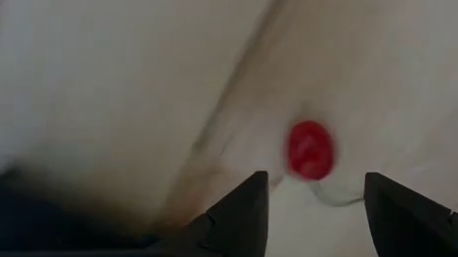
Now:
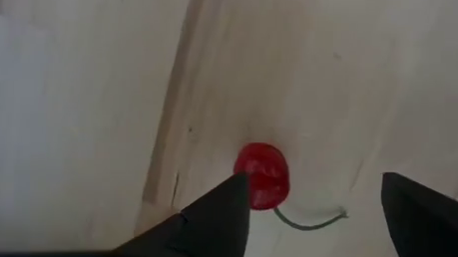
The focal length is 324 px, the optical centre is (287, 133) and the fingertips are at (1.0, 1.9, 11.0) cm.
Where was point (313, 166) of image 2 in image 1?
[355, 151]
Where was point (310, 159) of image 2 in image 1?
[354, 144]
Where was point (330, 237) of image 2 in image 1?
[351, 216]
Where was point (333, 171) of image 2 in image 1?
[371, 159]
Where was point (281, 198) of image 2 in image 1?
[325, 173]
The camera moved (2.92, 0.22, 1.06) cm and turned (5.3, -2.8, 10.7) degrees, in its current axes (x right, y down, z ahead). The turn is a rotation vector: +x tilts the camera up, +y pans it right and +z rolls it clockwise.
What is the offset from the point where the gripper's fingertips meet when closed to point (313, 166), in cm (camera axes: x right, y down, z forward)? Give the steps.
Match in image 1: (355, 151)
Lens distortion: small
Corrected for the turn = (355, 151) rotated by (-5.3, 2.8, -10.7) degrees = (377, 167)
Parallax in x = 377 - 313 = 64 px
Pixels from centre = 377 - 287 = 90 px
Depth = (focal length * move right - pixels from centre * move ahead) / parallax = (324 * 2.92 - 90 * 1.06) / 64 = (946.08 - 95.4) / 64 = 850.68 / 64 = 13.3 cm
Right of the camera = (x - centre x) * depth / focal length = (313 - 287) * 13.3 / 324 = 1.1 cm
Down from the camera = (y - centre y) * depth / focal length = (166 - 133) * 13.3 / 324 = 1.4 cm
From the fingertips = (right, down, depth) - fingertips = (1.1, 1.4, 13.3) - (1.0, 1.9, 11.0) = (0.1, -0.5, 2.3) cm
If I closed now, would that point be between the fingertips? no
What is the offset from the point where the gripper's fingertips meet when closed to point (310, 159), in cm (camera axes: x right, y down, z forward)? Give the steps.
Match in image 1: (354, 144)
Lens distortion: small
Corrected for the turn = (354, 144) rotated by (-5.3, 2.8, -10.7) degrees = (375, 160)
Parallax in x = 375 - 310 = 65 px
Pixels from centre = 375 - 287 = 88 px
Depth = (focal length * move right - pixels from centre * move ahead) / parallax = (324 * 2.92 - 88 * 1.06) / 65 = (946.08 - 93.28) / 65 = 852.8 / 65 = 13.1 cm
Right of the camera = (x - centre x) * depth / focal length = (310 - 287) * 13.1 / 324 = 0.9 cm
Down from the camera = (y - centre y) * depth / focal length = (159 - 133) * 13.1 / 324 = 1.1 cm
From the fingertips = (right, down, depth) - fingertips = (0.9, 1.1, 13.1) - (1.0, 1.9, 11.0) = (-0.1, -0.8, 2.1) cm
If I closed now, would that point be between the fingertips? no
